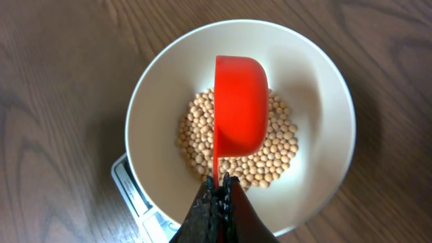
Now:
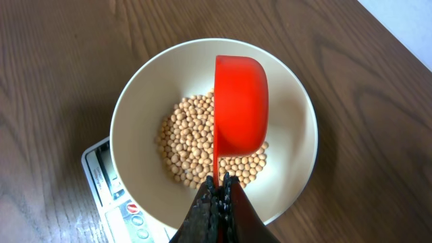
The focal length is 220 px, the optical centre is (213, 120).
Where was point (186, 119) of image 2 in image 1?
[204, 116]
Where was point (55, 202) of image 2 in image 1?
[96, 217]
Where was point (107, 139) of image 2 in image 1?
hidden
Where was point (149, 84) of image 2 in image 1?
[157, 87]
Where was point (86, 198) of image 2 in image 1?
[123, 209]
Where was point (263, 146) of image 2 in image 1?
[292, 130]
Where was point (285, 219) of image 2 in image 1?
[331, 205]
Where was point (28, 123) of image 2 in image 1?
[59, 146]
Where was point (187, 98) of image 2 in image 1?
[201, 93]
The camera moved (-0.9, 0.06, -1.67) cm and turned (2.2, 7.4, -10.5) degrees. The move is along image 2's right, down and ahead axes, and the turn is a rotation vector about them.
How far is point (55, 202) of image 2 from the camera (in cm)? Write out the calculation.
Match in image 1: (96, 217)
Lens distortion: small
Corrected for the turn = (96, 217) rotated by (-2.2, -7.4, 10.5) degrees = (35, 208)
Parallax in x = 35 - 55 = -20 px
Pixels from centre = 35 - 213 = -178 px
Depth = (focal length * move right - pixels from centre * move ahead) / parallax = (220 * (-0.9) - (-178) * (-1.67)) / (-20) = (-198 - 297.26) / (-20) = -495.26 / (-20) = 24.8 cm
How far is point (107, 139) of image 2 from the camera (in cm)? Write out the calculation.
Match in image 1: hidden, so can't triangulate
Depth by eye ~ 26.2 cm
